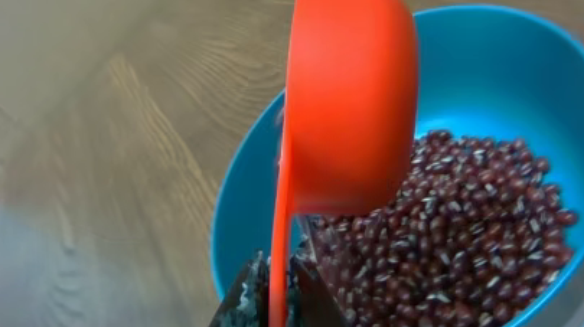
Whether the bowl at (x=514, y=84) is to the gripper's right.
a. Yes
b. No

a. Yes

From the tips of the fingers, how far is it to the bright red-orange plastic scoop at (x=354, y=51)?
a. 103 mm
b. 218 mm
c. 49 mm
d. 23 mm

c. 49 mm

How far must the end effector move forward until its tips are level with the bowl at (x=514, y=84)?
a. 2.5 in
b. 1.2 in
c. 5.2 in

c. 5.2 in

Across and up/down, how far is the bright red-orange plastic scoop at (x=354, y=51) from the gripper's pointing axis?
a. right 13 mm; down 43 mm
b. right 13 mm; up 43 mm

b. right 13 mm; up 43 mm

